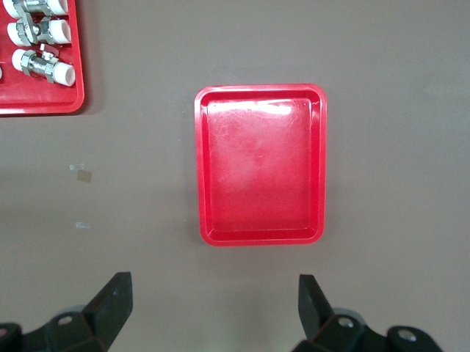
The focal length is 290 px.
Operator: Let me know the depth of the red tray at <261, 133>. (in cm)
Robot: About 60 centimetres.
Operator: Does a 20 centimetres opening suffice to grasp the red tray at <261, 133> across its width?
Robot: No.
